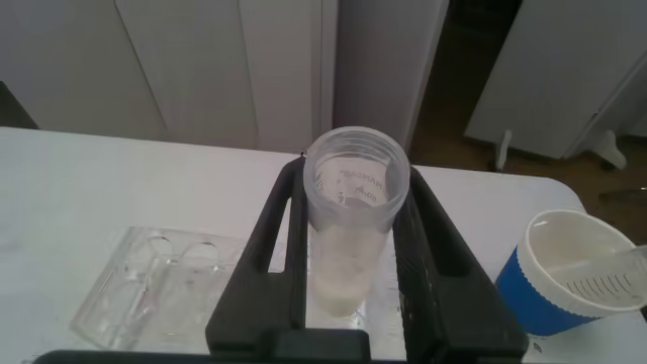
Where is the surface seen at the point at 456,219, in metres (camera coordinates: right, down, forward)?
(0.142, 0.036, 0.345)

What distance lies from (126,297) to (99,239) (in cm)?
9.0

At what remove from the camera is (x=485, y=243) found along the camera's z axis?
32.7 cm

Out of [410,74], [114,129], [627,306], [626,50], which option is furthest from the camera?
[114,129]

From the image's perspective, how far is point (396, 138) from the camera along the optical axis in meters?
1.078

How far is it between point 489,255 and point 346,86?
929 mm

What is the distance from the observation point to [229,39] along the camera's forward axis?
1.054 meters

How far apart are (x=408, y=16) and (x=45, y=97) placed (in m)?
1.198

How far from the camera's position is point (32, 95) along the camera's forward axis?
3.553ft

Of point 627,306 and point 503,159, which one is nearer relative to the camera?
point 627,306

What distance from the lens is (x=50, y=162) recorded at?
1.270 ft

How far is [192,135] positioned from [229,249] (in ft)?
4.078

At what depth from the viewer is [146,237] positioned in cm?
28.4

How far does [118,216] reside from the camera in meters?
0.340

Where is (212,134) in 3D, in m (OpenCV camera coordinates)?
(-0.450, -0.210, 1.363)

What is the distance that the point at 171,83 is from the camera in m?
1.216

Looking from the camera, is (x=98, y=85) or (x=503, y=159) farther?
(x=503, y=159)
